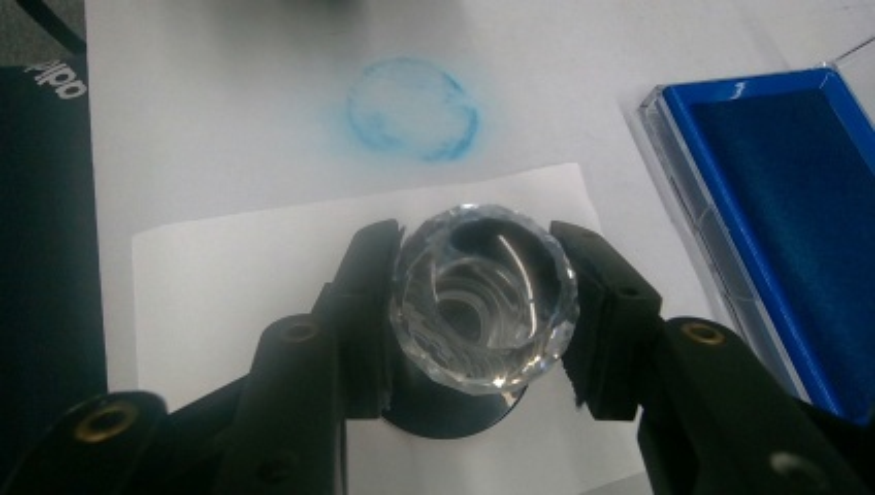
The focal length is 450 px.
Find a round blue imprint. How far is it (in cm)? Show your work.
Pixel: (411, 112)
Edges: (350, 96), (478, 121)
Size in pixels = sqrt((478 - 350)**2 + (121 - 96)**2) = 130 px
True size ~ 4.8 cm
Depth = focal length * true size / size in pixels = 450 * 4.8 / 130 = 16.6 cm
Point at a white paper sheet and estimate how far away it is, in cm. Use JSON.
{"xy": [232, 273], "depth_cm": 13.6}
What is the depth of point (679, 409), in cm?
6.1
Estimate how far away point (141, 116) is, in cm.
14.9
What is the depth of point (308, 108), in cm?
16.0
